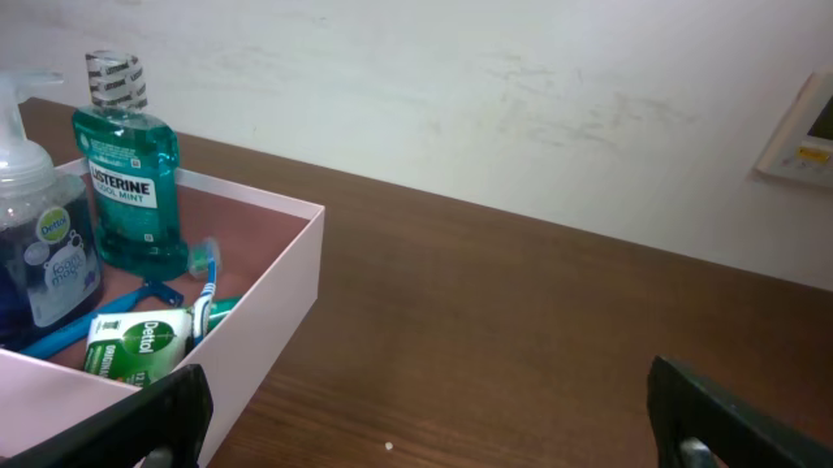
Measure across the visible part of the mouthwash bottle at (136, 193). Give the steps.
Physical size ~ 17.5 cm
Opposite edges: (108, 51), (153, 278)
Size in the image = sqrt((153 - 108)**2 + (278 - 51)**2) = 231 px
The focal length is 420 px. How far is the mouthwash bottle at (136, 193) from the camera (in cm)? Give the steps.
Depth = focal length * physical size / size in the image = 420 * 17.5 / 231 = 31.8 cm
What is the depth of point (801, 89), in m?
0.488
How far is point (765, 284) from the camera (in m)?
0.580
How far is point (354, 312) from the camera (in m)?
0.374
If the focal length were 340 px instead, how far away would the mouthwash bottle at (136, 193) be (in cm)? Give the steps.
Depth = focal length * physical size / size in the image = 340 * 17.5 / 231 = 25.8 cm
